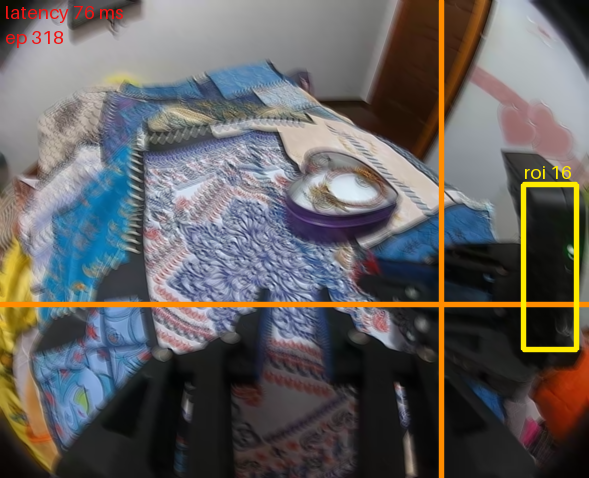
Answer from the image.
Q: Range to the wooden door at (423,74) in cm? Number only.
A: 120.6
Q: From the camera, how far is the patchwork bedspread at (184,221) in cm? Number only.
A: 17.1
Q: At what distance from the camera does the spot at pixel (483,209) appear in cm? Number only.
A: 22.9
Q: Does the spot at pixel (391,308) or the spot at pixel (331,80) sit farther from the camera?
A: spot at pixel (331,80)
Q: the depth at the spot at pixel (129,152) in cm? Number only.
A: 18.1
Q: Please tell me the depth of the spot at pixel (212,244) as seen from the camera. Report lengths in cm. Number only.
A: 16.7
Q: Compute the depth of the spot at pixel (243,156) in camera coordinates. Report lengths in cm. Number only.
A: 22.4
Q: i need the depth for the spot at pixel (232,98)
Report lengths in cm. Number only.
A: 51.4
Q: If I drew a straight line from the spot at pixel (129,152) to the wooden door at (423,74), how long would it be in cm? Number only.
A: 196.5
